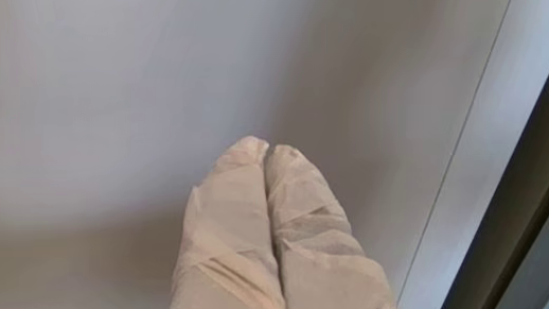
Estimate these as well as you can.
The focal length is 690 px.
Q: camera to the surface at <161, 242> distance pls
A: Approx. 561 mm
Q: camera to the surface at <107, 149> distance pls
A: Approx. 469 mm
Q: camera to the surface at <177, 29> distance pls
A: Approx. 425 mm
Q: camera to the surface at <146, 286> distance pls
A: Approx. 596 mm
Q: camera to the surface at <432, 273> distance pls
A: Approx. 772 mm
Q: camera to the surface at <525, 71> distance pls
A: Approx. 586 mm
